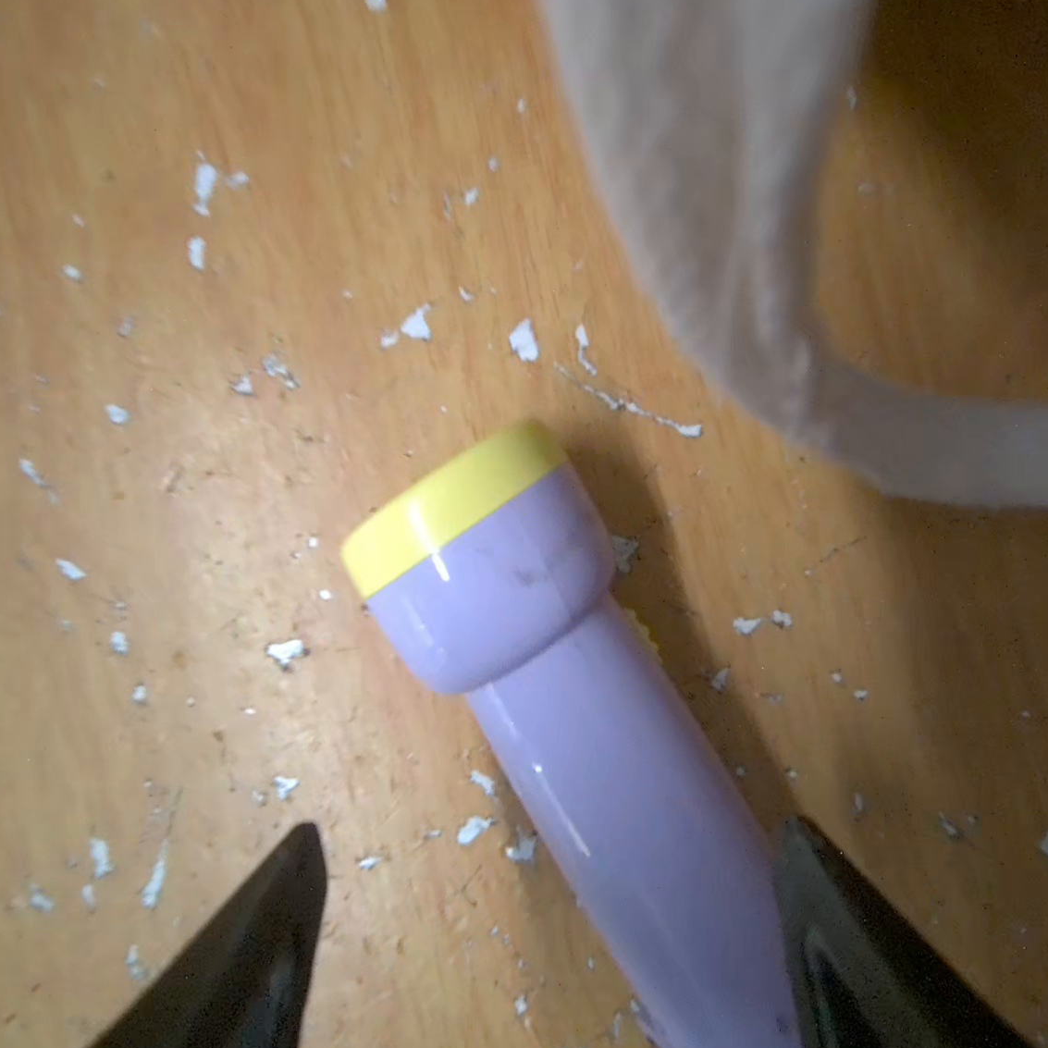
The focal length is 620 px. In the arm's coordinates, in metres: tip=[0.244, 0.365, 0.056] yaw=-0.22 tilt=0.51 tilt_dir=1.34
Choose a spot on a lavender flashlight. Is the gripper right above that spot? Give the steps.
Lavender flashlight: at (558, 702)
Where the gripper would land: (552, 823)
Error right in the image: about 0.001 m
Error up in the image: about 0.021 m
Image right, in the arm's axes = (cos(yaw), sin(yaw)) = (cos(-0.22), sin(-0.22)) = (0.976, -0.218)
Image up, in the arm's axes = (-sin(yaw), cos(yaw)) = (0.218, 0.976)
Move = error right * image right + error up * image up = 0.001 * (0.976, -0.218) + 0.021 * (0.218, 0.976) = (0.006, 0.020) m
New position = tip + move = (0.244, 0.365) + (0.006, 0.020) = (0.250, 0.385) m
Distance to move = sqrt(0.006^2 + 0.020^2) = 0.021 m
Lined up (within 0.02 m)? 0.021 >= 0.02, so no
